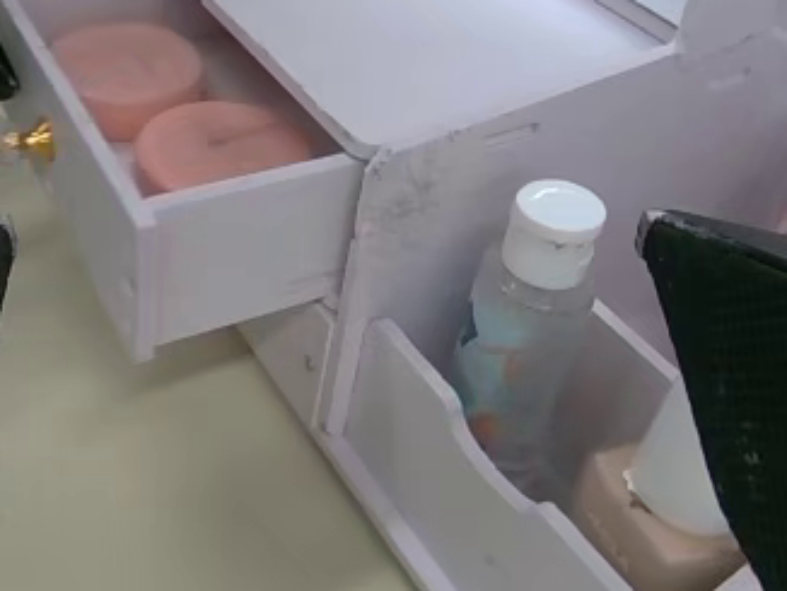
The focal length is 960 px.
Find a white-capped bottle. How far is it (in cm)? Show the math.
Pixel: (532, 295)
Edge pixels: (465, 329), (577, 343)
Span in pixels = sqrt((577 - 465)**2 + (343 - 329)**2) = 113 px
True span ~ 3.0 cm
Depth = focal length * true span / span in pixels = 960 * 3.0 / 113 = 25.5 cm
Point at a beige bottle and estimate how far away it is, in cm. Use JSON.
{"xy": [645, 505], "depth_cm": 21.1}
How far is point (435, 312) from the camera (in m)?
0.281
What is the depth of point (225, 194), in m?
0.236
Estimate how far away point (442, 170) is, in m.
0.251
